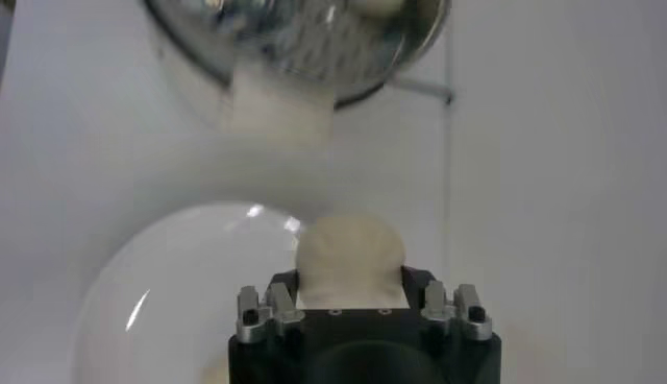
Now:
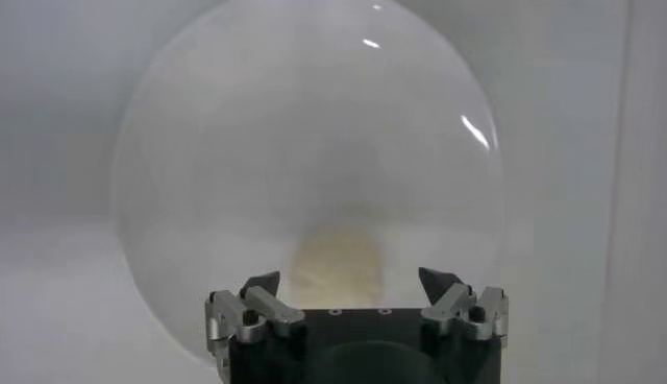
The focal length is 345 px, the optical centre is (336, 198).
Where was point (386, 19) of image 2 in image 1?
[267, 217]
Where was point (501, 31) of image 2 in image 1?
[354, 209]
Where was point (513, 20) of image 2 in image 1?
[362, 201]
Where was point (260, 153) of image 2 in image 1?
[180, 305]
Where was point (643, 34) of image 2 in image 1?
[453, 203]
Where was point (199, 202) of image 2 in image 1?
[134, 342]
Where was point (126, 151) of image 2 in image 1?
[86, 315]
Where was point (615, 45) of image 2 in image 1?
[436, 210]
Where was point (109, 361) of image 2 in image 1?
out of view
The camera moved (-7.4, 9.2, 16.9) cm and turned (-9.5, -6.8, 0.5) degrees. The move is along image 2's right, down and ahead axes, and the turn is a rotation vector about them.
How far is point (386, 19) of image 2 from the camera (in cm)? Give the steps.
Same point in image 1: (267, 217)
Lens distortion: small
With the camera's turn undone = (267, 217) rotated by (9.5, 6.8, -0.5) degrees = (309, 160)
Disparity in y = 160 - 19 = 141 px
Pixels from centre = 160 - 198 = -38 px
Depth = (focal length * move down - pixels from centre * move ahead) / disparity = (345 * 9.2 - (-38) * 16.9) / 141 = (3174 - (-642.2)) / 141 = 3816.2 / 141 = 27.1 cm
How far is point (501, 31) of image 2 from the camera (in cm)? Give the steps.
Same point in image 1: (354, 209)
Lens distortion: small
With the camera's turn undone = (354, 209) rotated by (9.5, 6.8, -0.5) degrees = (396, 151)
Disparity in y = 151 - 31 = 120 px
Pixels from centre = 151 - 198 = -47 px
Depth = (focal length * move down - pixels from centre * move ahead) / disparity = (345 * 9.2 - (-47) * 16.9) / 120 = (3174 - (-794.3)) / 120 = 3968.3 / 120 = 33.1 cm
